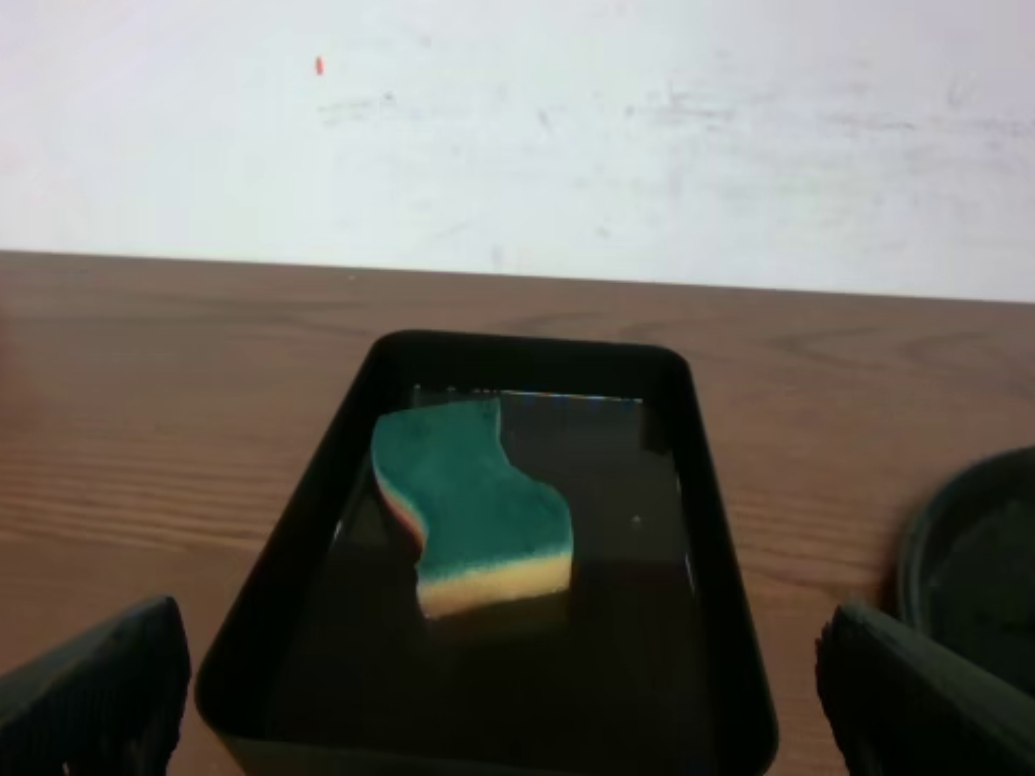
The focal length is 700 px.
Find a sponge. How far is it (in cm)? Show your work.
Position in the image: (488, 518)
Edge pixels: (398, 518), (547, 486)
Apparent size = √((547 - 398)² + (518 - 486)²) = 152 px
Physical size ≈ 7.1 cm
Depth = focal length × physical size / apparent size = 700 × 7.1 / 152 = 32.7 cm
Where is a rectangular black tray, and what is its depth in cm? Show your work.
Position in the image: (613, 686)
Edge pixels: (264, 552), (734, 554)
Apparent size = √((734 - 264)² + (554 - 552)²) = 470 px
Physical size ≈ 19.0 cm
Depth = focal length × physical size / apparent size = 700 × 19.0 / 470 = 28.3 cm
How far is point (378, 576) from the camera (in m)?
0.316
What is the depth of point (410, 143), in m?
0.556
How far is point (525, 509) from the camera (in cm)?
31.2
